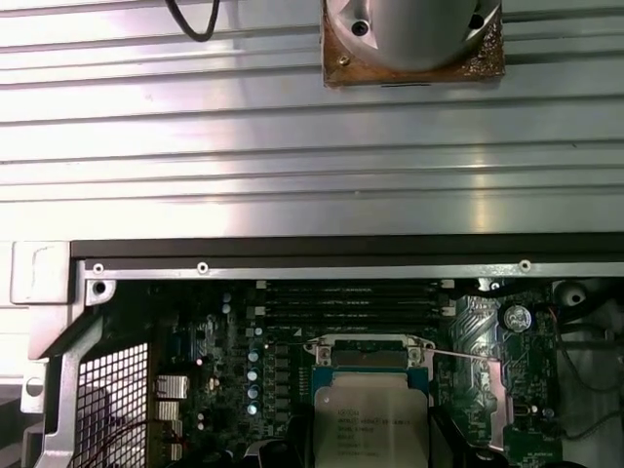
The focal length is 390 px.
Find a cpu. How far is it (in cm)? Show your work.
Position in the image: (370, 420)
Edges: (314, 418), (428, 418)
Size in pixels = 428 - 314 = 114 px
Physical size ≈ 4.3 cm
Depth = focal length × physical size / size in pixels = 390 × 4.3 / 114 = 14.7 cm
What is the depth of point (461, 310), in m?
0.301
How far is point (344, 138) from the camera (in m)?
0.344
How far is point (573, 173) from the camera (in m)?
0.330
